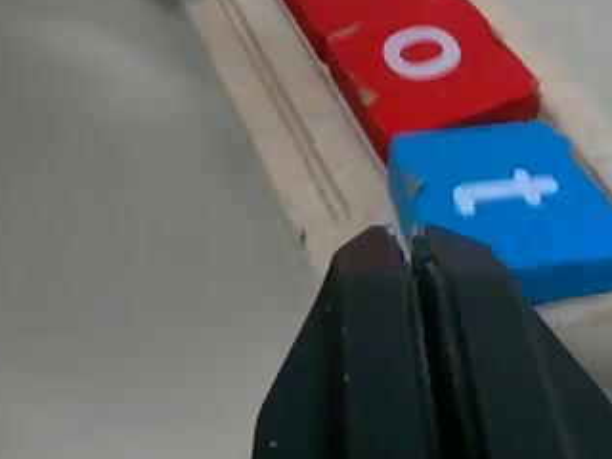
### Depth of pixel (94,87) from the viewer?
approximately 169 mm

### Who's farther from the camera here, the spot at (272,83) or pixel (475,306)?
the spot at (272,83)

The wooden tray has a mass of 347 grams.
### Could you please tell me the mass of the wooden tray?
The wooden tray has a mass of 347 grams.

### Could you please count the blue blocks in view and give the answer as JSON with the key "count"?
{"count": 1}

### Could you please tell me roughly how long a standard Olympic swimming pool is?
A standard Olympic swimming pool is 50 metres long.

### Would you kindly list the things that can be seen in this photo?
The photo shows lettered red and blue blocks, a pale wooden tray, a grey surface and the dark fingers of a gripper.

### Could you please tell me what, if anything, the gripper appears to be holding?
The gripper does not appear to be holding anything, as its dark fingers look closed together.

